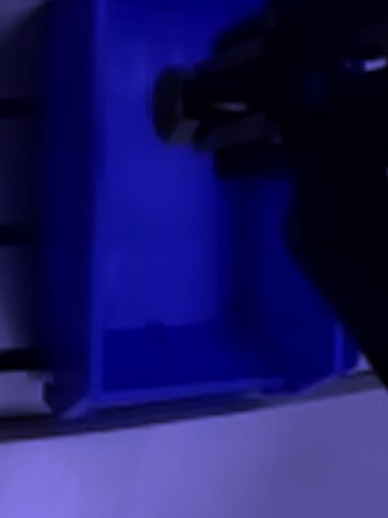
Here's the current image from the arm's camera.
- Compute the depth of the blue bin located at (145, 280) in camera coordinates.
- Approx. 0.304 meters.
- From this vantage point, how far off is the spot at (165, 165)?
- Approx. 0.305 meters.
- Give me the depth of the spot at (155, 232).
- Approx. 0.305 meters.
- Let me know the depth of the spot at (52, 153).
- Approx. 0.271 meters.
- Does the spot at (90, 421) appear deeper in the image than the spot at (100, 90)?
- Yes.
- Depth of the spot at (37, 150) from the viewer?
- Approx. 0.283 meters.
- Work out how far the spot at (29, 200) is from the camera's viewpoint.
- Approx. 0.284 meters.
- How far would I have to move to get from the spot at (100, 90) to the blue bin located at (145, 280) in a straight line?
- Approx. 0.096 meters.
